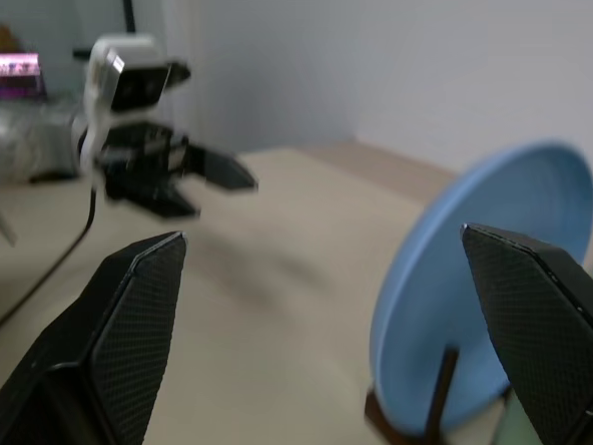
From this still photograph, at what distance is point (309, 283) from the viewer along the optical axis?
1.321 feet

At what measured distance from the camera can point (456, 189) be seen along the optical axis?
162 millimetres

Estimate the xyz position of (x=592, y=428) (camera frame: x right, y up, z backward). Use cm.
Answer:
(4.7, -3.3, -6.3)

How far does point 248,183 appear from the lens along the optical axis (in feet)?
0.979

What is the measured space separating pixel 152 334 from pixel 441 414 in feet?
0.721

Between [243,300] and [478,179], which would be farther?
[243,300]

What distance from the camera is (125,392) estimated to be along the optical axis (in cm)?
6.5

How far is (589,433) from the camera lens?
0.208 feet

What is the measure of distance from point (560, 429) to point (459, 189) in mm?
108

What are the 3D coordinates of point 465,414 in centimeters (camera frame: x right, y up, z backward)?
(10.9, -12.4, -25.7)

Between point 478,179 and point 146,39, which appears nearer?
point 478,179

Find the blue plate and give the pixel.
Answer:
(444, 286)

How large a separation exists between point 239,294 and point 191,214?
0.143 metres

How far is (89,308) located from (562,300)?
7.8cm

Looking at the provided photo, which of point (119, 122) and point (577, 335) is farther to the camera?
point (119, 122)

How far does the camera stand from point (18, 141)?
1.005 ft

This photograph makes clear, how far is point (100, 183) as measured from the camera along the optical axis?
0.292 metres

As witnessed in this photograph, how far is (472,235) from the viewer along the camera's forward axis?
9.8cm
